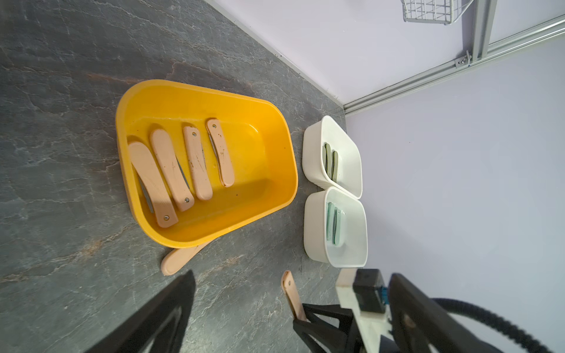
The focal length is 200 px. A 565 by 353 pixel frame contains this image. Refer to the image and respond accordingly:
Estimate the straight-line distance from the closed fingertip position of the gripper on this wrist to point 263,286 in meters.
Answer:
0.286

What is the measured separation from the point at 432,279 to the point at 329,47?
0.711m

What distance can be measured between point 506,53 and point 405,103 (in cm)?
25.5

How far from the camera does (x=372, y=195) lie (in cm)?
74.7

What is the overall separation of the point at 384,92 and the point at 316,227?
22.86 inches

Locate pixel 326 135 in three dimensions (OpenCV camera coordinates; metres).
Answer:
(0.117, -0.102, 0.557)

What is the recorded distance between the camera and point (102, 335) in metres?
0.191

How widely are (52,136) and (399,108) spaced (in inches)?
33.31

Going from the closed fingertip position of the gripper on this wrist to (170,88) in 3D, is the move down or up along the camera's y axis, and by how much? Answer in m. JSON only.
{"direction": "up", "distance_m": 0.137}

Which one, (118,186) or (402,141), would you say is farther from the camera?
(402,141)

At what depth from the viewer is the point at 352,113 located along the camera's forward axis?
0.825 m

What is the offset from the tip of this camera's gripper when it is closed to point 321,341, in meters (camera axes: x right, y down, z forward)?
(0.042, 0.131, 0.133)

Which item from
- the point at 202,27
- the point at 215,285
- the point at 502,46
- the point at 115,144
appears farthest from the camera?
the point at 502,46

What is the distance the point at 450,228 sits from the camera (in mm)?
596

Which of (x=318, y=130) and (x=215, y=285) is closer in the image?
(x=215, y=285)

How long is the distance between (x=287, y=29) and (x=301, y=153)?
0.887 ft

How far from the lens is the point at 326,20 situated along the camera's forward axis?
0.448m

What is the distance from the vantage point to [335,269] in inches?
21.23

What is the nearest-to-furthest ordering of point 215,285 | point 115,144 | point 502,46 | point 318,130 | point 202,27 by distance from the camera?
point 115,144, point 215,285, point 202,27, point 318,130, point 502,46

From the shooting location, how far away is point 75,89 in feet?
0.665

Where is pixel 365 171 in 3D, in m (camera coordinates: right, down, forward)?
(0.315, -0.010, 0.770)

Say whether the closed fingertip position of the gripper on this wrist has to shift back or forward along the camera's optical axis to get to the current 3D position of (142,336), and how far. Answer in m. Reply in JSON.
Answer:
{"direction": "back", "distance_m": 0.031}

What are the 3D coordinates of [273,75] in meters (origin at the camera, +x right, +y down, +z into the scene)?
(-0.025, -0.214, 0.462)

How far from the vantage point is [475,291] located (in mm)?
549

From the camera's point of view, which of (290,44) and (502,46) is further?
(502,46)

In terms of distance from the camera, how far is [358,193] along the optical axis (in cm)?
59.0

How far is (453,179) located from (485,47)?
0.342 meters
